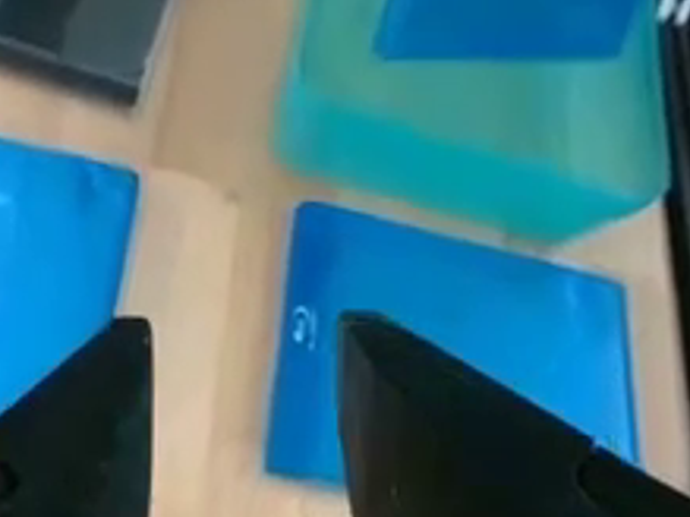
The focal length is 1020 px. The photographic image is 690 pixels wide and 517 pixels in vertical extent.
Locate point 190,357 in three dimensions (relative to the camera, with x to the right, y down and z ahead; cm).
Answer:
(-7.2, 4.6, 46.8)

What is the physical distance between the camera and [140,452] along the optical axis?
3.52 inches

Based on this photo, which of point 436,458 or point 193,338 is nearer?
point 436,458

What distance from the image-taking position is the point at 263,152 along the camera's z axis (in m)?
0.53

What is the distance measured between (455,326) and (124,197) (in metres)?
0.17

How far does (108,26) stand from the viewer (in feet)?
1.73

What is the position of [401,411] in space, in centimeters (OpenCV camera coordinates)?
(0.4, 1.2, 8.7)

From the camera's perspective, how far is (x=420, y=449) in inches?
3.28

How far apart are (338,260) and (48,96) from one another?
0.550 feet

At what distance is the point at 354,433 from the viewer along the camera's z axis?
0.330 ft

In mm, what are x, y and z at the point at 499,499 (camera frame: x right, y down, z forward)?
(9, 15, 71)

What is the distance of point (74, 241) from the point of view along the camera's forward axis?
0.46 metres

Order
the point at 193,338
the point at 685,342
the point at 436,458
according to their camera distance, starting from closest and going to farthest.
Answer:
the point at 436,458 < the point at 193,338 < the point at 685,342

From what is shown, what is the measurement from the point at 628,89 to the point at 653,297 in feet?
0.36

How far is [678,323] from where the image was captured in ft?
1.91

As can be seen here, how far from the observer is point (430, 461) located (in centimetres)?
8.2

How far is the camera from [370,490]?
97mm

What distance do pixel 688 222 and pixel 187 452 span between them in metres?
0.32

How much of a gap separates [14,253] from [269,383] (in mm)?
131

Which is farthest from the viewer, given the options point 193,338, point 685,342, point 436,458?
point 685,342

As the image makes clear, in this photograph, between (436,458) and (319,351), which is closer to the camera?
(436,458)

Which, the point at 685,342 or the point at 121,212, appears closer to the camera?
the point at 121,212

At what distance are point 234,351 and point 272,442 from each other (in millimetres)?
46
